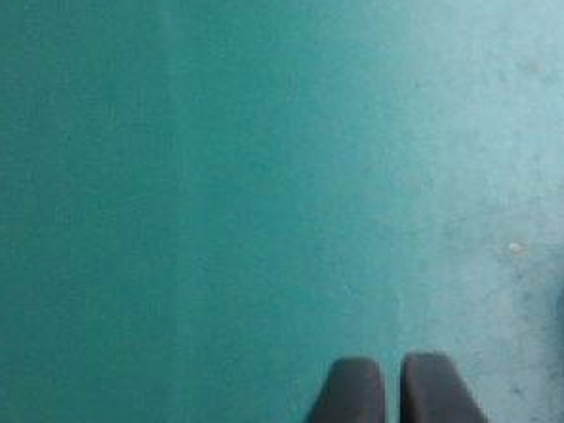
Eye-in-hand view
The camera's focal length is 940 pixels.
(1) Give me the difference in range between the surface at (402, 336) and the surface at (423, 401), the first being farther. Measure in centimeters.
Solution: 19.6 cm
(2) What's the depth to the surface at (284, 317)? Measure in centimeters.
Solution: 30.6 cm
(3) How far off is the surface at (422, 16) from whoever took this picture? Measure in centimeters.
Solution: 34.5 cm
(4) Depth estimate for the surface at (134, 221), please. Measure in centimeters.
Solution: 32.7 cm
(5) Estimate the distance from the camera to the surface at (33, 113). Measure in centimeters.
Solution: 35.1 cm
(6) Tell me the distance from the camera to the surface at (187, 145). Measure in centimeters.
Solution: 33.6 cm
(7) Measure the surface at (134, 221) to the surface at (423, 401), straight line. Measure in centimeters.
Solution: 23.5 cm
